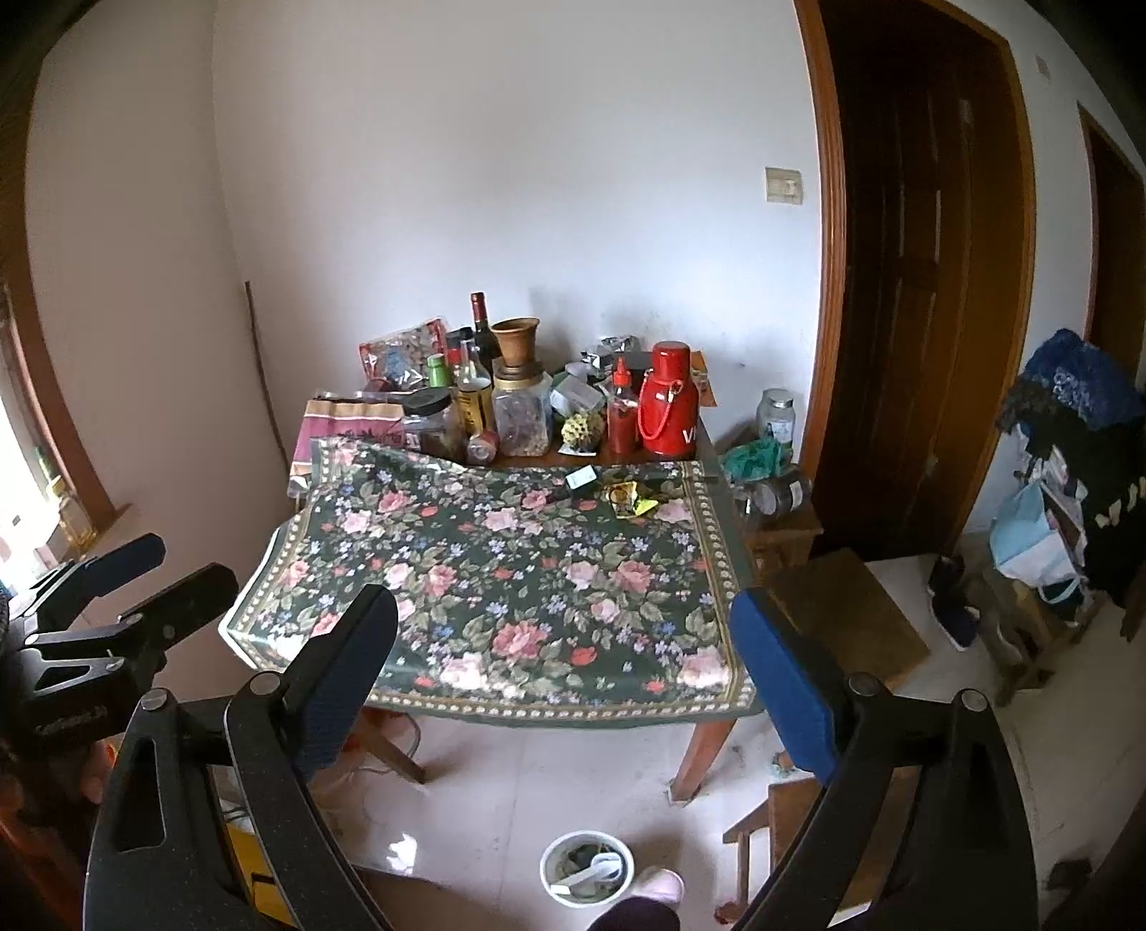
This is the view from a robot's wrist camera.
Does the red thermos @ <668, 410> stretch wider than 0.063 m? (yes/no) Yes
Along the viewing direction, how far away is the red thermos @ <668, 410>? 66.7 cm
